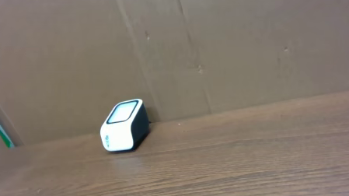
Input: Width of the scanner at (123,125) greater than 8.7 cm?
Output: Yes
